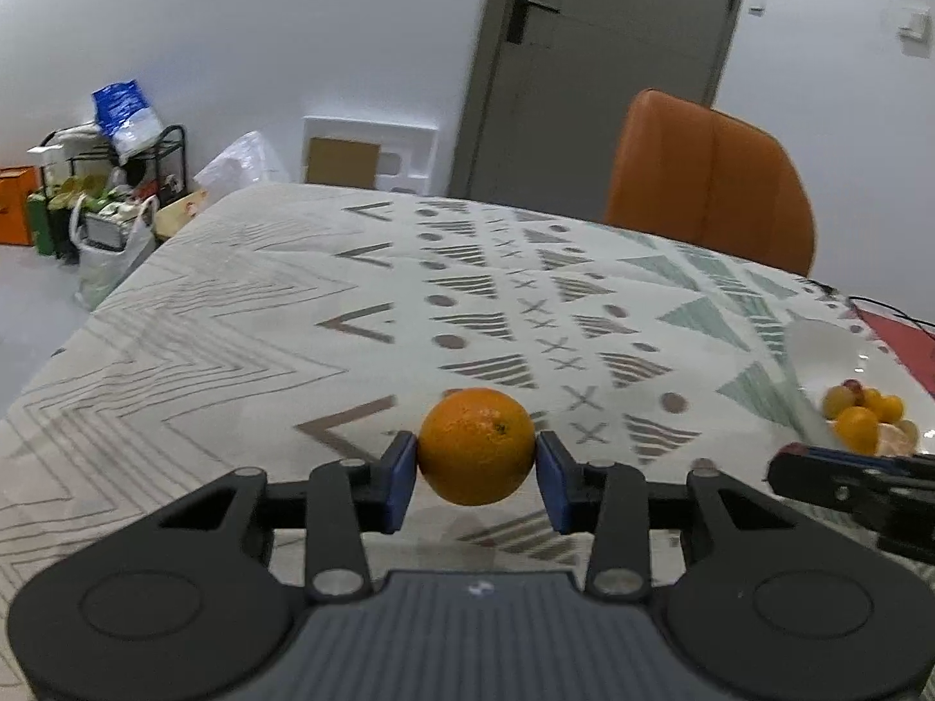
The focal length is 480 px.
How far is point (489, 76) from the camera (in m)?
1.429
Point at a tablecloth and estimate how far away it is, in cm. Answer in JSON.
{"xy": [259, 310], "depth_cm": 25.8}
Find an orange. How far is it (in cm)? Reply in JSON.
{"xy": [475, 445], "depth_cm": 13.2}
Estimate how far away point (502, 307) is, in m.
0.311
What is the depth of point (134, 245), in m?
1.191
